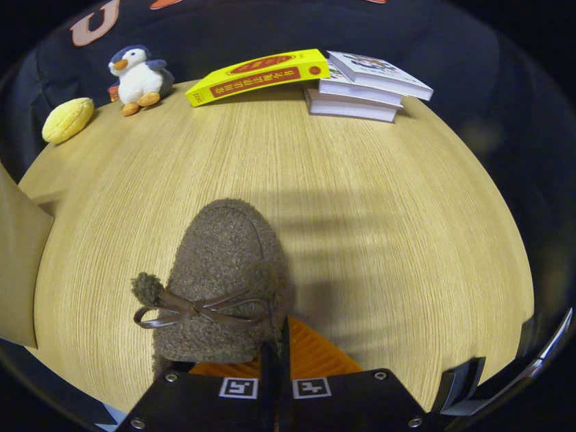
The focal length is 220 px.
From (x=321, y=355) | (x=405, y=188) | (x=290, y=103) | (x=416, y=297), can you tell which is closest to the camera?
(x=321, y=355)

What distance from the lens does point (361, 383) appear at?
2.29 inches

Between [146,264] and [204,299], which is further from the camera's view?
[146,264]

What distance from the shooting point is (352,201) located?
0.238 meters

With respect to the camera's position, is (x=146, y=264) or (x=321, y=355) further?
(x=146, y=264)

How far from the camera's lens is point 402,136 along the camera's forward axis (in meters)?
0.322

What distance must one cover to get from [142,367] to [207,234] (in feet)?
0.533

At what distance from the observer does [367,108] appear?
324mm

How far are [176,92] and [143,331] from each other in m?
0.567

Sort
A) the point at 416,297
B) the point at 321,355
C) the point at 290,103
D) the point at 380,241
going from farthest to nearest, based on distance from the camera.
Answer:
the point at 290,103 > the point at 380,241 > the point at 416,297 > the point at 321,355

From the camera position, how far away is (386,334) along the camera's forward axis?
156mm

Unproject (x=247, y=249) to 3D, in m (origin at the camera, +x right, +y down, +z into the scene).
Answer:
(-0.025, 0.023, 0.133)

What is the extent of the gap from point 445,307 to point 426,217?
0.120m

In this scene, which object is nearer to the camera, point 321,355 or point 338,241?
point 321,355

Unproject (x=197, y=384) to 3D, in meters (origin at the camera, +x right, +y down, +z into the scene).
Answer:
(-0.033, 0.072, 0.056)

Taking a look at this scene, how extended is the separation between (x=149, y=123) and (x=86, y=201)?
0.212 metres

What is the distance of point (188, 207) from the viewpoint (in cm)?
22.7

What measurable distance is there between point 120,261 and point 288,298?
7.08 inches

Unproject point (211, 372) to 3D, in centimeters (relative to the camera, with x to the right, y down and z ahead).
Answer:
(-3.4, 8.0, 7.4)

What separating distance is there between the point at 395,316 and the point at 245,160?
0.839ft

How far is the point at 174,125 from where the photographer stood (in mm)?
323

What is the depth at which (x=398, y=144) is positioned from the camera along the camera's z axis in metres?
0.307

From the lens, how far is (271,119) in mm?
324
